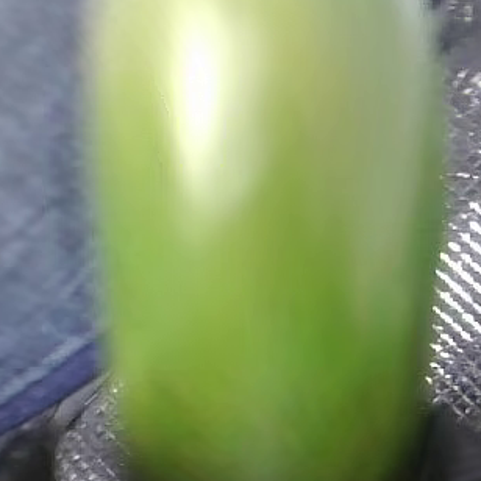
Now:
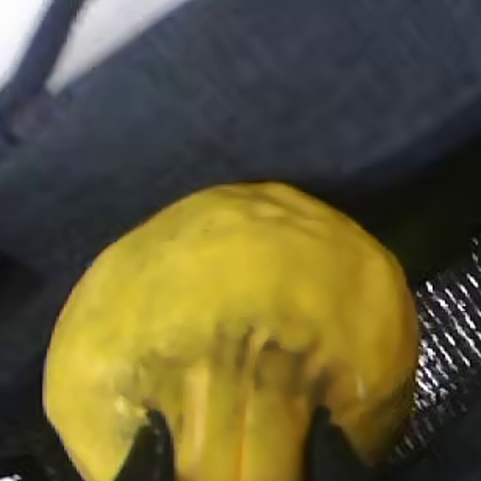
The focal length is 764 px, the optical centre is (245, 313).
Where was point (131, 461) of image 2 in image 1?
on the gripper
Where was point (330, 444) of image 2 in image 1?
on the gripper
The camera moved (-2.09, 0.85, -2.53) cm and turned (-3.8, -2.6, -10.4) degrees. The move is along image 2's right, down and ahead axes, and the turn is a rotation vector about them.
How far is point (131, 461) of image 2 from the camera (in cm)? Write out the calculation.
Match in image 1: it moves with the camera, so can't triangulate
Depth by eye ≈ 10.4 cm
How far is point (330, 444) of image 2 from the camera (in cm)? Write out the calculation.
Match in image 1: it moves with the camera, so can't triangulate
Depth by eye ≈ 10.7 cm
